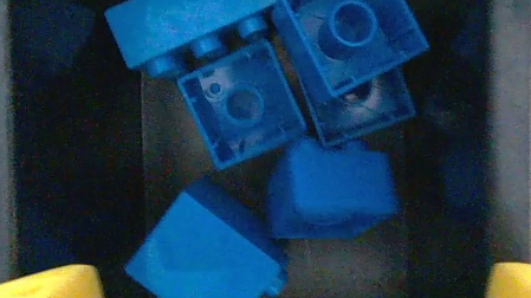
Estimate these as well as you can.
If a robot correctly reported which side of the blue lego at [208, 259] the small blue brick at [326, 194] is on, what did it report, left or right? right
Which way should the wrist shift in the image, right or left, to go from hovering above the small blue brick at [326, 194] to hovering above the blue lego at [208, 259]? left
